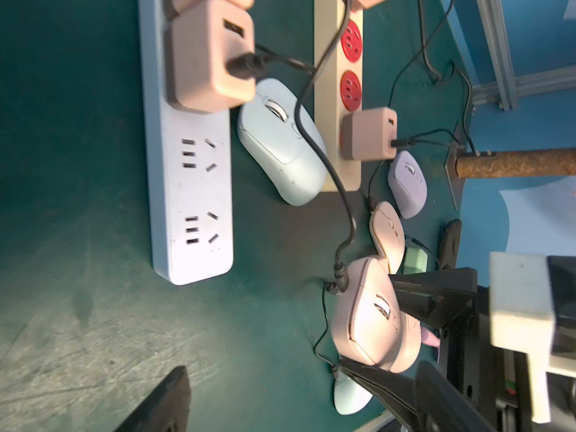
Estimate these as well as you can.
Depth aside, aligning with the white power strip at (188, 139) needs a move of 6.6 cm left and 4.4 cm up.
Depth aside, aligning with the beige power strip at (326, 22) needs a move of 2.3 cm right and 10.8 cm up.
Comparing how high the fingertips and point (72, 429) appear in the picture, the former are higher.
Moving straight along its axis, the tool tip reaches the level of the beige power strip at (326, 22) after 25.2 cm.
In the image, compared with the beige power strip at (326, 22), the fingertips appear lower.
